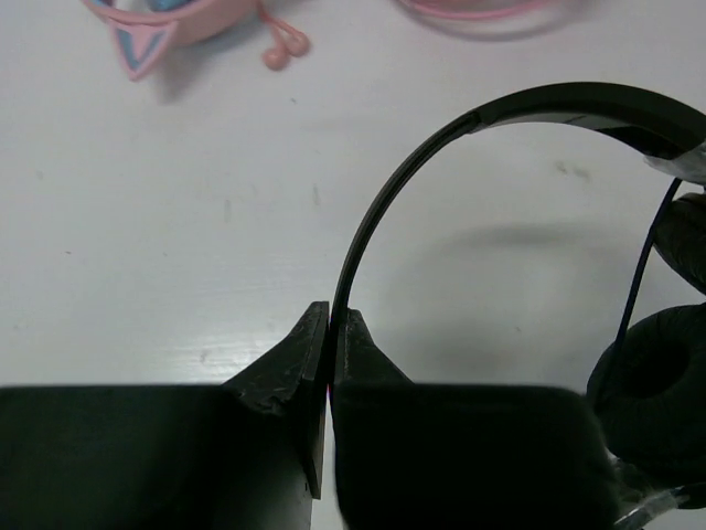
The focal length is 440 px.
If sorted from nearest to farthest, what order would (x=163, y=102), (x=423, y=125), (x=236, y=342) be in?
(x=236, y=342) → (x=423, y=125) → (x=163, y=102)

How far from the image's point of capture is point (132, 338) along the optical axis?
11.58 inches

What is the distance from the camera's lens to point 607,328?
0.269 m

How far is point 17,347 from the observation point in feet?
0.982

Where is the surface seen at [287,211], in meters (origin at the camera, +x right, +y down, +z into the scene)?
(-0.046, -0.040, 0.304)

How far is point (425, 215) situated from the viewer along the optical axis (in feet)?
0.967

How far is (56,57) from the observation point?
34.8cm

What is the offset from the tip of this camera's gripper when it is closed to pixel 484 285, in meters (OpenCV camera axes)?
(0.092, -0.006, 0.132)

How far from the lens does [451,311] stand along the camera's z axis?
280mm

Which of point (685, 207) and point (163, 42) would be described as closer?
point (685, 207)

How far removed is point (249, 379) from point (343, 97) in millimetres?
277

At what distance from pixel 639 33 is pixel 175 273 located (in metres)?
0.373

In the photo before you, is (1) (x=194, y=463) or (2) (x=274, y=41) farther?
(2) (x=274, y=41)

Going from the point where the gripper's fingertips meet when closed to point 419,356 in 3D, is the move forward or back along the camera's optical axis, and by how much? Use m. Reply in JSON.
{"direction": "forward", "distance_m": 0.126}

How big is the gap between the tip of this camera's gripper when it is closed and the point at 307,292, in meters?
0.143

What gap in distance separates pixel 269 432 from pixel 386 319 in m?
0.237

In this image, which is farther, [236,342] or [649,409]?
[236,342]

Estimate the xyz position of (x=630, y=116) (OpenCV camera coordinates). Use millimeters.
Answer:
(76, -42, 118)

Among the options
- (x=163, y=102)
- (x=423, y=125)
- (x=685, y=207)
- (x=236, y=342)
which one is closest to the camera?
(x=685, y=207)

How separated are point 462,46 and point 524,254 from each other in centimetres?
16.3

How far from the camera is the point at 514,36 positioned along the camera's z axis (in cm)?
31.8

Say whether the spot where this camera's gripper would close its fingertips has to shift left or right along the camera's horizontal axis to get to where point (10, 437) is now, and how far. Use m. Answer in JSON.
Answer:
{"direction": "left", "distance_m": 0.019}

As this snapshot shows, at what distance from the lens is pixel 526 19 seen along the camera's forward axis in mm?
320

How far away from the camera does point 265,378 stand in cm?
8.6

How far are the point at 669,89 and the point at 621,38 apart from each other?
51 millimetres

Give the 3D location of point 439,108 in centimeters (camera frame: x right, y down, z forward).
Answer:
(6.2, -11.5, 31.1)

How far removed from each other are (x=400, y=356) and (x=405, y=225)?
0.285ft
